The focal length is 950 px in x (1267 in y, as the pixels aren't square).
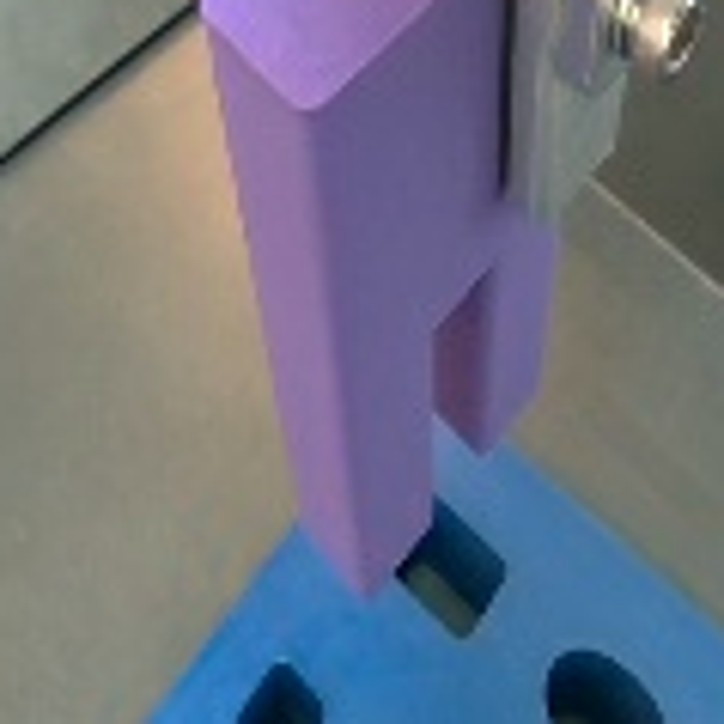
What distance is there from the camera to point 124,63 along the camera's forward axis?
54.0 centimetres

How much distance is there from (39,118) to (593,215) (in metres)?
0.300

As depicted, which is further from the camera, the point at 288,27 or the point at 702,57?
the point at 702,57

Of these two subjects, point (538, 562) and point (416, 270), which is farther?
point (538, 562)

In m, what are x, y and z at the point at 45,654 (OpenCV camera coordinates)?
(-0.125, 0.087, 0.394)

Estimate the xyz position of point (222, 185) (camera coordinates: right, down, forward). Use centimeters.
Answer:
(-7.2, -6.9, 49.6)

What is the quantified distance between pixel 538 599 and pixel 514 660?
1.9 centimetres

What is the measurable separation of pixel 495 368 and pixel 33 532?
11.57 inches

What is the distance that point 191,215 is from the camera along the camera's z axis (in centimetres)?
48.8

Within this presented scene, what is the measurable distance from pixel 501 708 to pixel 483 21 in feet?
0.779

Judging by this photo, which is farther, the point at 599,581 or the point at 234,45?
the point at 599,581

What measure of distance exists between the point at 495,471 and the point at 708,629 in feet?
0.286

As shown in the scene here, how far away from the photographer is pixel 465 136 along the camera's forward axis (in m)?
0.130

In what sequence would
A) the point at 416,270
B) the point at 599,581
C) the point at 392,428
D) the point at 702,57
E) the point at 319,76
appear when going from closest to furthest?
1. the point at 319,76
2. the point at 416,270
3. the point at 392,428
4. the point at 599,581
5. the point at 702,57

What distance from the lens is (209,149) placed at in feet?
1.663

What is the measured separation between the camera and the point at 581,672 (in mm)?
341

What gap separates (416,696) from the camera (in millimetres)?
326

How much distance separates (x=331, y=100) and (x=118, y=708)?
314 millimetres

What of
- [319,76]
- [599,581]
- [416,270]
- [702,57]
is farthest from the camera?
[702,57]

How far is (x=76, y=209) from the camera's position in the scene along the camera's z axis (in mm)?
494

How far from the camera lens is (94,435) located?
436 millimetres

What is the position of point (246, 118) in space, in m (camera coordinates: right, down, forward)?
(-0.014, -0.023, 0.119)

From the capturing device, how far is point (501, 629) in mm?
333
